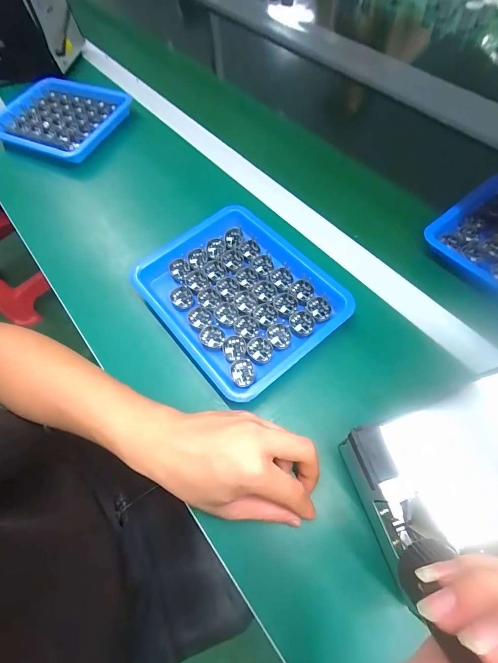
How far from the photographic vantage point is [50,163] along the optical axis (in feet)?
1.797

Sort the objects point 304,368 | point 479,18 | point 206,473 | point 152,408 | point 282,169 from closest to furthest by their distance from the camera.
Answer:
point 206,473 → point 152,408 → point 304,368 → point 479,18 → point 282,169

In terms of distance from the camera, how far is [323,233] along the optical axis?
438 millimetres

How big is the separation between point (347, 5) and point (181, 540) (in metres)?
1.289

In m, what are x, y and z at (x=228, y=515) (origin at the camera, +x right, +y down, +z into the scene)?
(-0.017, 0.147, 0.257)

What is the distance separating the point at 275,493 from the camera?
0.236m

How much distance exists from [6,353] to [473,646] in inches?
14.67

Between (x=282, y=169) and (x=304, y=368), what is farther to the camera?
(x=282, y=169)

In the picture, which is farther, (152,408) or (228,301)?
(228,301)

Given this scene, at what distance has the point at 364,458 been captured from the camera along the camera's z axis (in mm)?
227

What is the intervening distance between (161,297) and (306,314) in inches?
6.75

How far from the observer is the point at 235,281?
38.5cm

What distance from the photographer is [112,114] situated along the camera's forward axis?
55.6 centimetres

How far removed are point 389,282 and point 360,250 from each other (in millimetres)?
55

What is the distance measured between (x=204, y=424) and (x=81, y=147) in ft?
1.678

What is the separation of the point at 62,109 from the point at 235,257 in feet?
1.605

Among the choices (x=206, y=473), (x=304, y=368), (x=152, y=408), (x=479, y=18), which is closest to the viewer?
(x=206, y=473)

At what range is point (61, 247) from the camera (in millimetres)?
734

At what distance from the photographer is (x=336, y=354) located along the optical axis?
352 millimetres

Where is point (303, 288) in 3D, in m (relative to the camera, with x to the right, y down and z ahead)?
(0.063, -0.050, 0.375)

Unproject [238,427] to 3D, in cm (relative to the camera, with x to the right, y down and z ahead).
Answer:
(-0.8, 7.4, 24.8)

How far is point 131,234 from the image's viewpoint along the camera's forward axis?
27.36 inches

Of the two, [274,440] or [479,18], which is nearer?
[274,440]
